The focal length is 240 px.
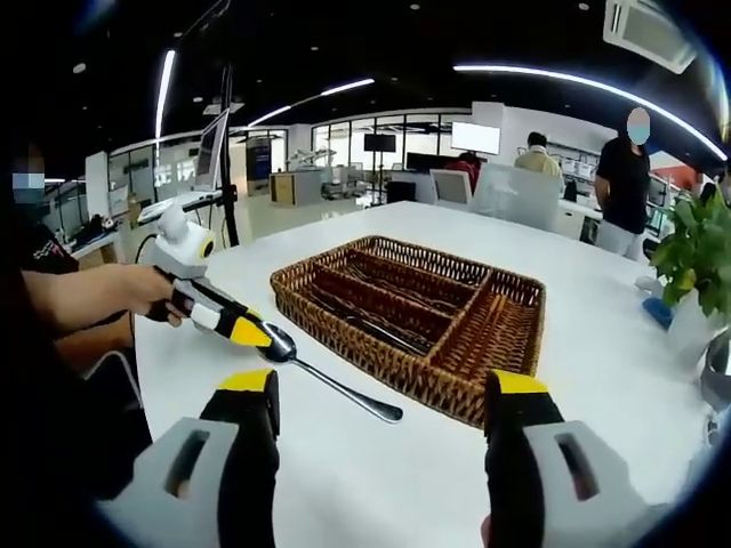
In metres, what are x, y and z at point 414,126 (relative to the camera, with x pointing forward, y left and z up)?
(4.840, -0.807, 3.223)

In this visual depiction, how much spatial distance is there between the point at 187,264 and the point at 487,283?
39.6cm

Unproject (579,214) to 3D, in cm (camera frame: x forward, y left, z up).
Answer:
(207.3, -237.5, 62.1)

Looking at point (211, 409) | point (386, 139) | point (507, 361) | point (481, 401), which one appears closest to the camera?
point (211, 409)

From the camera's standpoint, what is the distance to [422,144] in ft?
16.005

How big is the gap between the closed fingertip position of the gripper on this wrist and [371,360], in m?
0.115

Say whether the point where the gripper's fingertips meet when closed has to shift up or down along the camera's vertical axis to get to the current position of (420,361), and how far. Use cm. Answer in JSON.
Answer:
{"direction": "down", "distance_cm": 2.7}

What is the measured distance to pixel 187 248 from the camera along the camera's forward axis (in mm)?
199

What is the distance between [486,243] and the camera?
639mm

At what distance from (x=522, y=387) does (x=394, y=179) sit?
454.4 cm

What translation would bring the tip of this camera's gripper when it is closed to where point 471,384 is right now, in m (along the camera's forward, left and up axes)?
(0.040, -0.063, -0.039)

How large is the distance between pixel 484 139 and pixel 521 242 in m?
2.582

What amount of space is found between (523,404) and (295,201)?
496.6cm

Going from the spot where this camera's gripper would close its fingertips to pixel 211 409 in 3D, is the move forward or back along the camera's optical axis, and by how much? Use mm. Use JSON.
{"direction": "back", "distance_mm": 65}

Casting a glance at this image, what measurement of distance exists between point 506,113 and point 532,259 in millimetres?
4711

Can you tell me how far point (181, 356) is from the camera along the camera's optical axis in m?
0.222

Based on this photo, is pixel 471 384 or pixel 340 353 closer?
pixel 471 384

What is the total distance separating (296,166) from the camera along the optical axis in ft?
17.059

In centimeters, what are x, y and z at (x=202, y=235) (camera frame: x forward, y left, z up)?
(21.7, 19.7, 3.4)

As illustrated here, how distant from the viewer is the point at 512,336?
0.284m

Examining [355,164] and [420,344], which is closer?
[420,344]

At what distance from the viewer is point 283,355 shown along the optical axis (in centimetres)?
24.9

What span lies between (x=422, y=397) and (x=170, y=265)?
0.957 feet

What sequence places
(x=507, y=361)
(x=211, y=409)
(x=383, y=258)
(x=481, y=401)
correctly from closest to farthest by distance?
(x=211, y=409)
(x=481, y=401)
(x=507, y=361)
(x=383, y=258)

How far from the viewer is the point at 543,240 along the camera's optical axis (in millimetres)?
742

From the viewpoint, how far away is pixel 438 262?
1.429 feet
